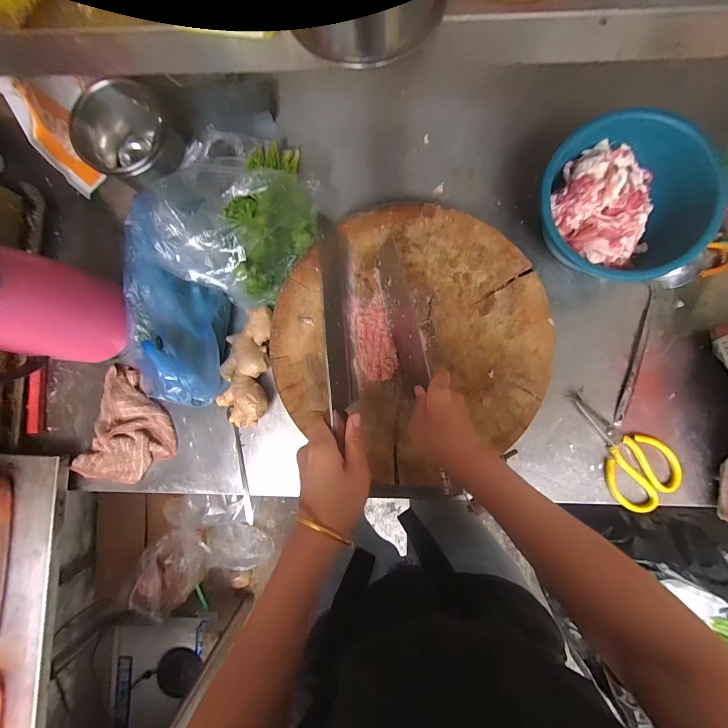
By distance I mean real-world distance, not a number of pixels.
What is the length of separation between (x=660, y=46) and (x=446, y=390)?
36.7cm

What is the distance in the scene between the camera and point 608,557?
27.8cm

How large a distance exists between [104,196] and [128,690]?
1342mm

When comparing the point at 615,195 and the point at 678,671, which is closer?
the point at 678,671

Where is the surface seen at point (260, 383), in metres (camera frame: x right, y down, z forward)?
(-0.165, 0.032, 0.532)

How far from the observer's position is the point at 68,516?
3.189 feet

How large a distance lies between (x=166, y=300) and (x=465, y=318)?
1.451ft

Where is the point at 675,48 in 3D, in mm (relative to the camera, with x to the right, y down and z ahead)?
(278, -281, 298)

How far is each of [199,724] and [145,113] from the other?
0.704 m

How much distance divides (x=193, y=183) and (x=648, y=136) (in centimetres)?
65.0

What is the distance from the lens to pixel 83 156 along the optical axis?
472 millimetres

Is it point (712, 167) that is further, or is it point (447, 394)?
point (712, 167)

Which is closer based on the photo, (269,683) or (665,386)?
(269,683)

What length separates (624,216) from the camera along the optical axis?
17.76 inches

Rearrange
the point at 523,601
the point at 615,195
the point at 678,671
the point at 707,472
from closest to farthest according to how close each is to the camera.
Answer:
the point at 678,671 → the point at 523,601 → the point at 615,195 → the point at 707,472

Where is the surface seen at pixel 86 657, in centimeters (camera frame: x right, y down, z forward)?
(-83.8, 88.6, 100.6)

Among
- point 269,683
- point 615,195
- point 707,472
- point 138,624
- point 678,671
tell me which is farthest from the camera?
point 138,624

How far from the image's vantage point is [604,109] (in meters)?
0.572

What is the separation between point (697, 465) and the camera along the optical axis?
52.3 cm

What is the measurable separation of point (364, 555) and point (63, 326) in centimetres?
54.2

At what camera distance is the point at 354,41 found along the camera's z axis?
0.287m

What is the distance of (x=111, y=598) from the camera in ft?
3.515

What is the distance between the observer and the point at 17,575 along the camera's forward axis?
48.5cm
